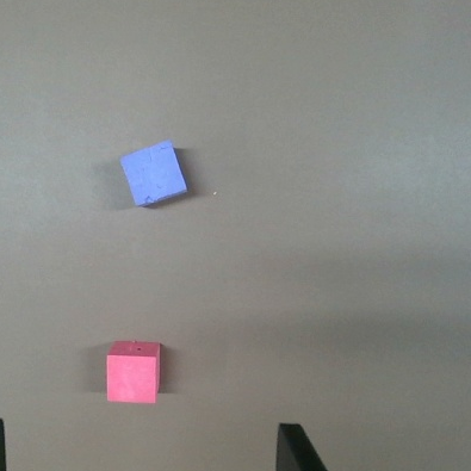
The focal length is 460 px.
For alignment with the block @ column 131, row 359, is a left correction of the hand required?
Yes.

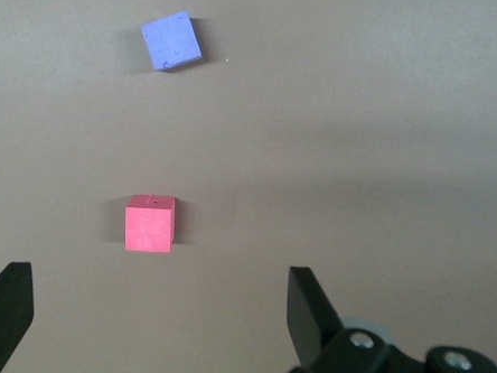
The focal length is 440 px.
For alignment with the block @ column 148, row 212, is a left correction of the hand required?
Yes.

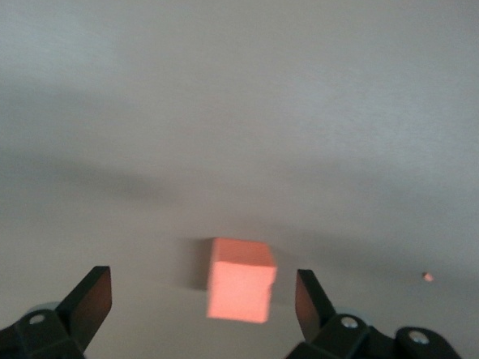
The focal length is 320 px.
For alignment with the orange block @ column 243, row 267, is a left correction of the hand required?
No.

